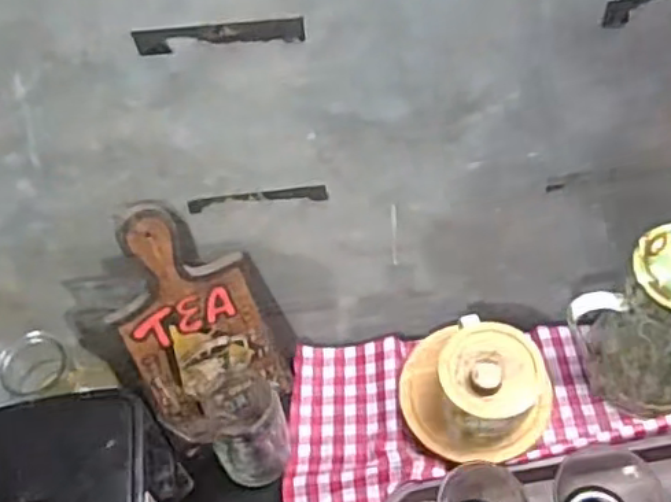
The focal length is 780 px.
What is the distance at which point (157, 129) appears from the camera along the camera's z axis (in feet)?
2.079

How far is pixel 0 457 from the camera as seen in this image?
1.945 feet

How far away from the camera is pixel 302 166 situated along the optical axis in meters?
0.674

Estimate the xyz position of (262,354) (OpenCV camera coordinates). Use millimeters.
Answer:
(-76, 108, 826)

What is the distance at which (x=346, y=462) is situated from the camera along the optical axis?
821mm

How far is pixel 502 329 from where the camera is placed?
2.524 ft

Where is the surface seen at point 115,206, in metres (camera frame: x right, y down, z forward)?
(-0.196, -0.040, 0.704)

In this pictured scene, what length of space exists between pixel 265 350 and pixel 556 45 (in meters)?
0.428

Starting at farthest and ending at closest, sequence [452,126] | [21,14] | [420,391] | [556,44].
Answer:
[420,391]
[452,126]
[556,44]
[21,14]

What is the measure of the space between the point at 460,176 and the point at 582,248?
7.39 inches

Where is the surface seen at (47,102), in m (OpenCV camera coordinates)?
(-0.220, -0.114, 0.601)

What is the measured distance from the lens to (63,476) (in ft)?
1.903

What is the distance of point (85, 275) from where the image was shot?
2.588ft

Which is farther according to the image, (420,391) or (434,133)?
(420,391)

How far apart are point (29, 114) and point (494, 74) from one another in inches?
14.35

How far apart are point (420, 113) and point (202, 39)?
0.185 m

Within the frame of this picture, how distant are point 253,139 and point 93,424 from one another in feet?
0.832

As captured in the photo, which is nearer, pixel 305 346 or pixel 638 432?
pixel 638 432

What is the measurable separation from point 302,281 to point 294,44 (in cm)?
30.8

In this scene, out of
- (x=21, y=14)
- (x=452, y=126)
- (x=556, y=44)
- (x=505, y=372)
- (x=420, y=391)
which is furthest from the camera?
(x=420, y=391)

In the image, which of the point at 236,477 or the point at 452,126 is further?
the point at 236,477

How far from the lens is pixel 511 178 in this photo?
2.352 feet

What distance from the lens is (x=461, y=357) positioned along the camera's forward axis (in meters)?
0.765
